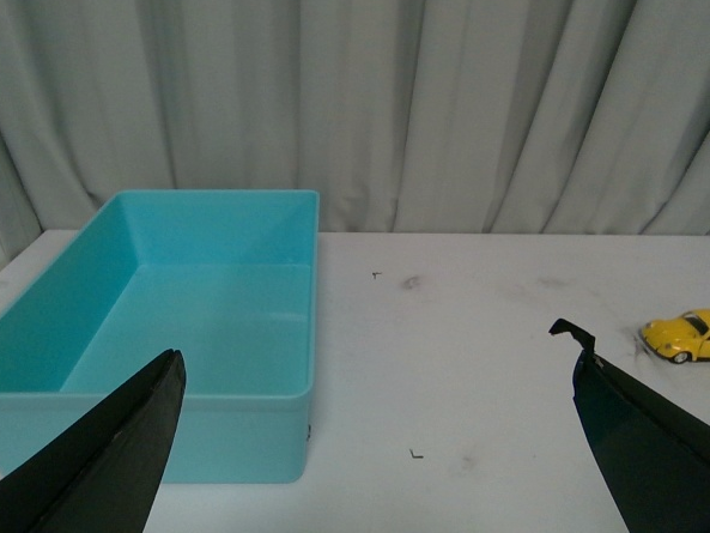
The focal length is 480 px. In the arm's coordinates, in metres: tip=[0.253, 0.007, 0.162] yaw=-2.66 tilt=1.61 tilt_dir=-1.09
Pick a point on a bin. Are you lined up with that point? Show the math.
Bin: at (243, 437)
Going straight down, the gripper lands: below the image
Error right in the image ≈ -0.060 m
Error up in the image ≈ 0.146 m
Image right, in the arm's axes = (cos(yaw), sin(yaw)) = (cos(-2.66), sin(-2.66)) = (-0.886, -0.463)
Image up, in the arm's axes = (-sin(yaw), cos(yaw)) = (0.463, -0.886)
Move = error right × image right + error up × image up = -0.060 × (-0.886, -0.463) + 0.146 × (0.463, -0.886) = (0.121, -0.102) m
Goal = tip + move = (0.253, 0.007) + (0.121, -0.102) = (0.374, -0.095) m
Length of the move = √(0.121² + (-0.102)²) = 0.158 m
Lined up (within 0.02 m)? 0.158 ≥ 0.02, so no
